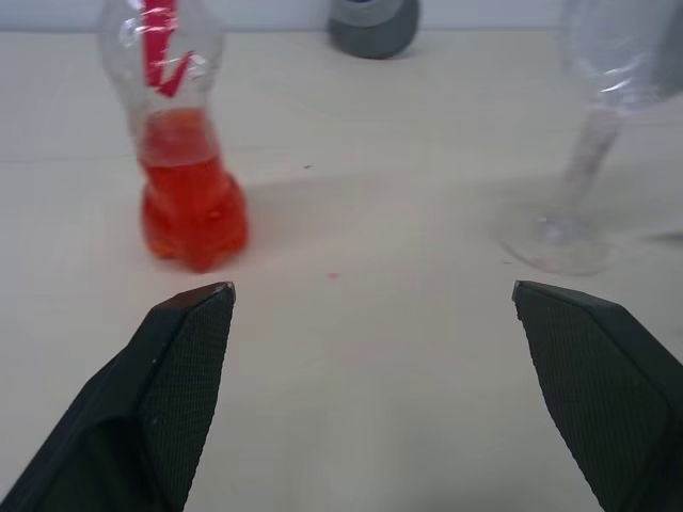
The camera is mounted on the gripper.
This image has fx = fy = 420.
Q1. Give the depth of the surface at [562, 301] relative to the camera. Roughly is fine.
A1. Maybe 8 centimeters.

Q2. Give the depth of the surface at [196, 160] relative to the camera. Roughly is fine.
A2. Maybe 19 centimeters.

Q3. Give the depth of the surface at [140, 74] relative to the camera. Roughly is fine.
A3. Maybe 16 centimeters.

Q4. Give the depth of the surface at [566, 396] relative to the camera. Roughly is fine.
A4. Maybe 8 centimeters.

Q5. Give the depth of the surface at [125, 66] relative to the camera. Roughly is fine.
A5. Maybe 16 centimeters.

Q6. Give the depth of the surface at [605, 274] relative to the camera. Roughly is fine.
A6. Maybe 24 centimeters.

